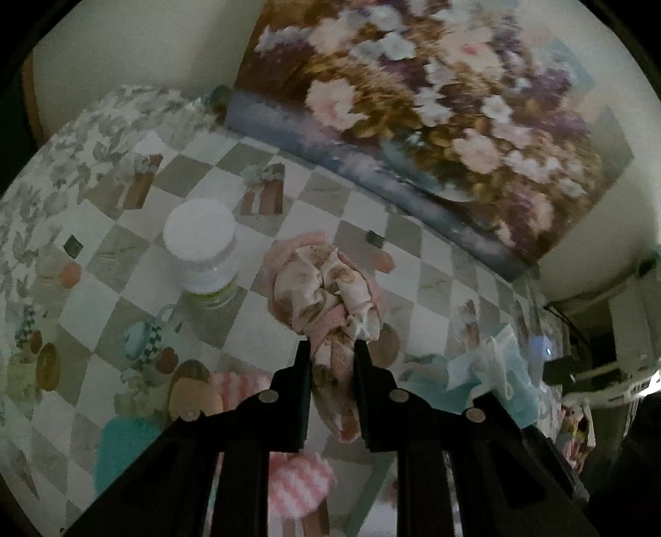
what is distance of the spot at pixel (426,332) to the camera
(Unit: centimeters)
30
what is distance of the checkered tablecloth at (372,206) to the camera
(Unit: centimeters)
35
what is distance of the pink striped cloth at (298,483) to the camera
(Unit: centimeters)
17
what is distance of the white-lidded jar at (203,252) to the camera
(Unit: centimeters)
14
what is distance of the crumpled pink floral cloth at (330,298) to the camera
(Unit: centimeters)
13
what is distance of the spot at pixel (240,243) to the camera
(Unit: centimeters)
26
